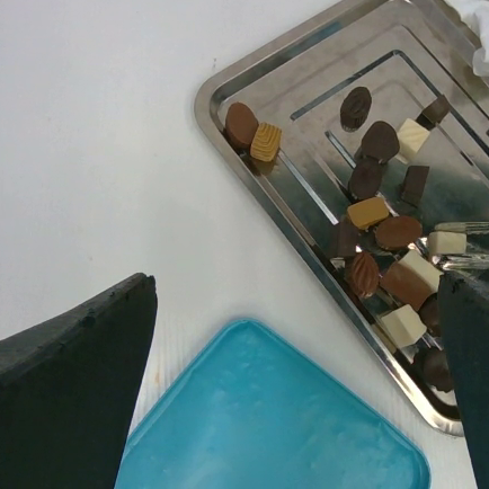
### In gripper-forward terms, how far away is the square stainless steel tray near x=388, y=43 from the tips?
328 mm

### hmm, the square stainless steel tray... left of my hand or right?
right

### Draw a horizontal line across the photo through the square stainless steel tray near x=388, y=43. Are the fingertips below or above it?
below

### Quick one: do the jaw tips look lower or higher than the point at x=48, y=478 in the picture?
higher

